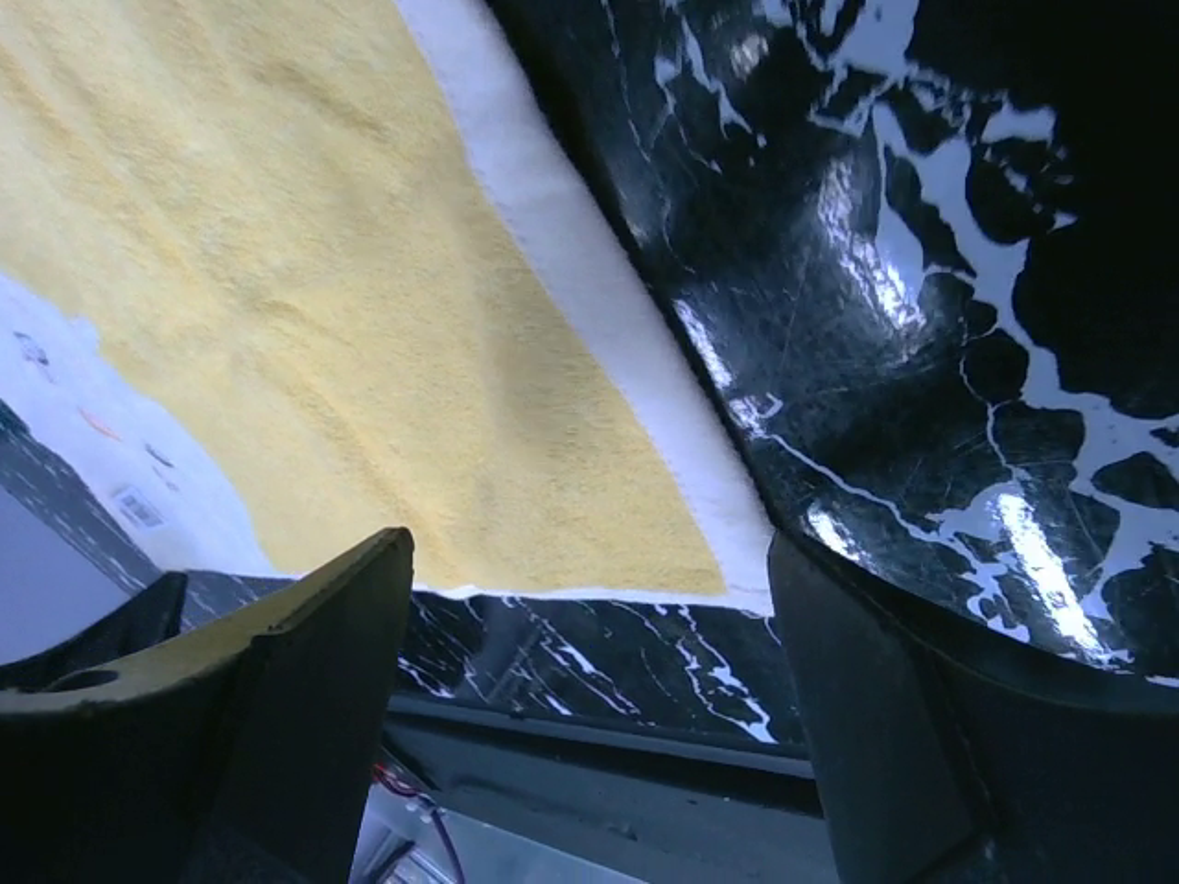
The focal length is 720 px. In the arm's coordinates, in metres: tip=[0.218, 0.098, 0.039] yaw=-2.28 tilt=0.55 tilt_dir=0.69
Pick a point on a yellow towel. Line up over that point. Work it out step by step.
Yellow towel: at (240, 185)
Spot straight below the gripper: (649, 462)
Offset right in the picture: about -0.115 m
Offset up in the picture: about 0.041 m
Picture right, in the arm's axes = (cos(yaw), sin(yaw)) = (cos(-2.28), sin(-2.28)) = (-0.651, -0.759)
Picture up, in the arm's axes = (-sin(yaw), cos(yaw)) = (0.759, -0.651)
Move = offset right * picture right + offset up * picture up = -0.115 * (-0.651, -0.759) + 0.041 * (0.759, -0.651) = (0.106, 0.061) m
New position = tip + move = (0.218, 0.098) + (0.106, 0.061) = (0.324, 0.159) m
Distance to move = sqrt(0.106^2 + 0.061^2) = 0.122 m
Lined up to begin with (within 0.02 m)? 0.122 >= 0.02, so no
